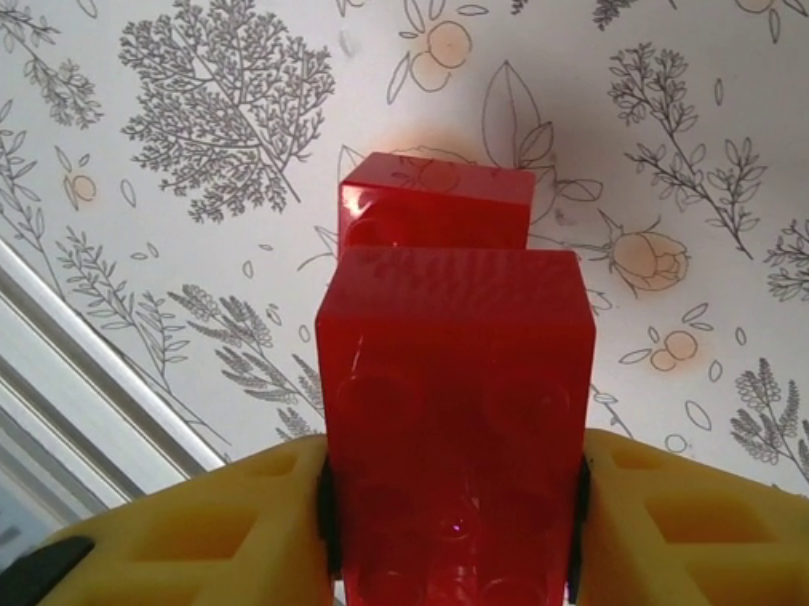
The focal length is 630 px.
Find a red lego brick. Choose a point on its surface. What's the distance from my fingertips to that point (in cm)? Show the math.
Where the fingertips would meet: pixel (452, 462), depth ≈ 9.3 cm
Red lego brick: pixel (456, 352), depth ≈ 7.3 cm
Ahead = object depth - fingertip depth = 7.3 - 9.3 = -2.0 cm
Right of the fingertips ≈ 0.0 cm
Down from the fingertips ≈ -2.1 cm
Distance = sqrt(ahead^2 + right^2 + down^2) = sqrt((-2.0)^2 + 0.0^2 + (-2.1)^2) = 2.9 cm
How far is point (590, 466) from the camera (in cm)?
7.8
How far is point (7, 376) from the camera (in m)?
0.214
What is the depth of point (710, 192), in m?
0.148
